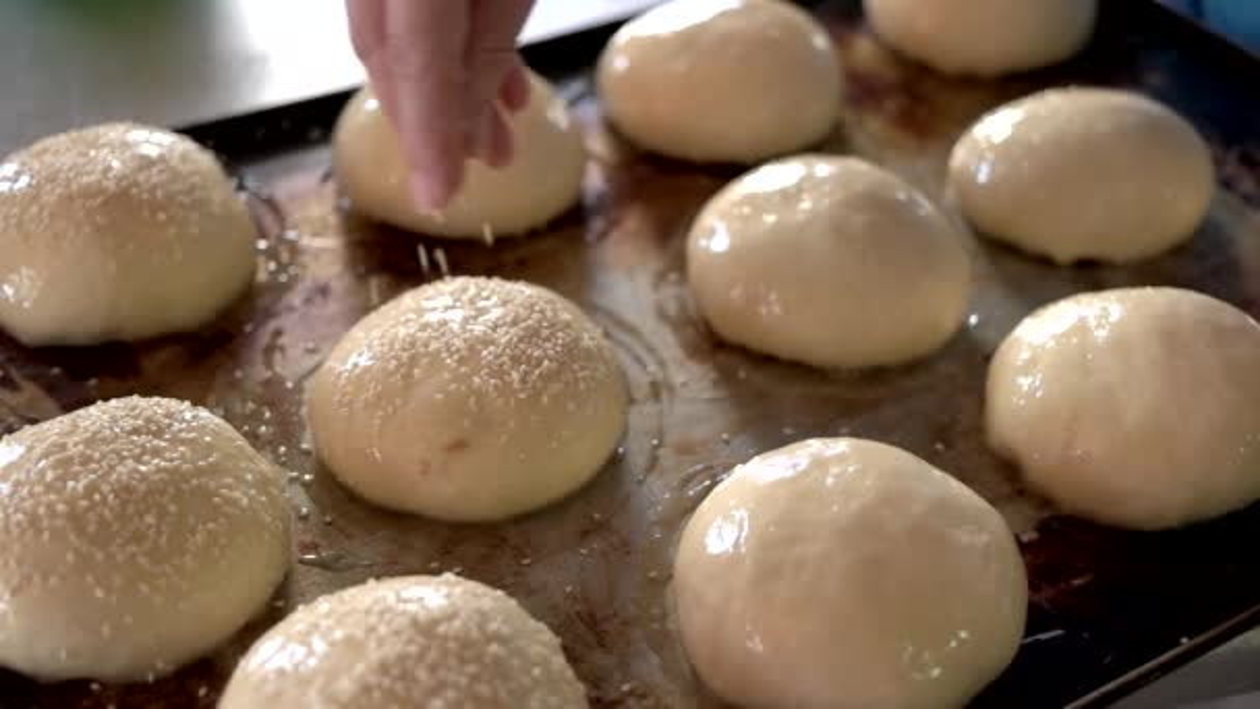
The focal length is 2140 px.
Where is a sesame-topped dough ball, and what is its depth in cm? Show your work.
Location: (469, 399)
Endpoints: (307, 415), (622, 386)
Apparent size = sqrt((622 - 307)^2 + (415 - 386)^2) = 316 px
Actual size: about 8.8 cm
Distance = focal length * actual size / apparent size = 2140 * 8.8 / 316 = 59.6 cm
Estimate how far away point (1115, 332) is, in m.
0.601
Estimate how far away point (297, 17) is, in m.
0.799
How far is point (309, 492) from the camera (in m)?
0.601
